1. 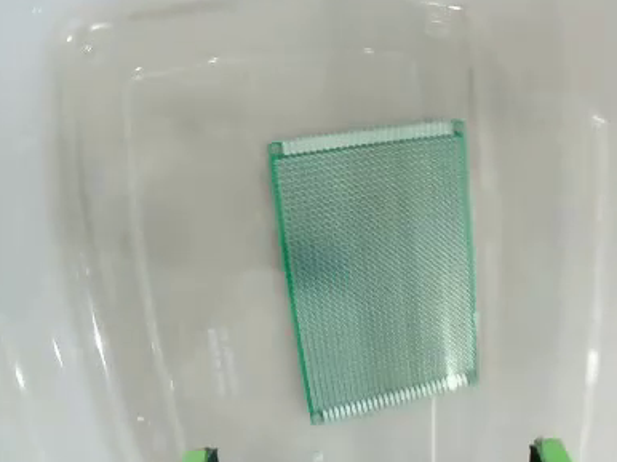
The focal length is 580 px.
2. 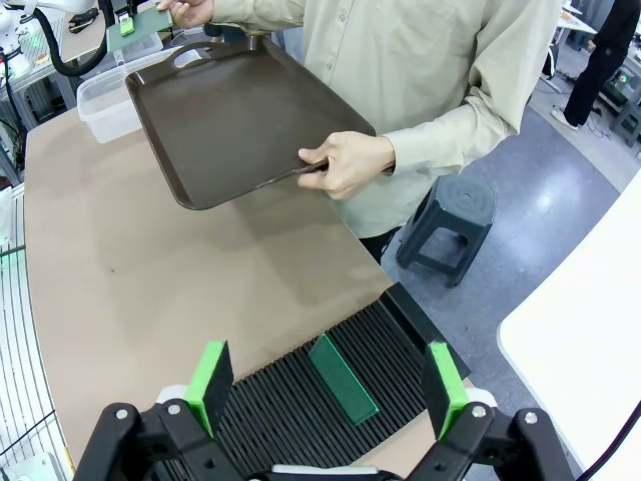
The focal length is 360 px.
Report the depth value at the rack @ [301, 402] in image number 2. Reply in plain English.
Estimated at 45.8 centimetres.
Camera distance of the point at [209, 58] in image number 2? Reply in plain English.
Roughly 63.0 centimetres from the viewpoint.
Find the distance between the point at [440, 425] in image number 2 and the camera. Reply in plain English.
I'd say 10.3 centimetres.
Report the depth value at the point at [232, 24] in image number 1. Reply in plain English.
Somewhere near 20.3 centimetres.
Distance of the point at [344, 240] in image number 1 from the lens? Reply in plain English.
Looks like 22.8 centimetres.
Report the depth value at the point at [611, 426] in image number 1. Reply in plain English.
Its depth is about 28.3 centimetres.
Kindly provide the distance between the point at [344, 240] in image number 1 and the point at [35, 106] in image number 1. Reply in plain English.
Looks like 13.0 centimetres.
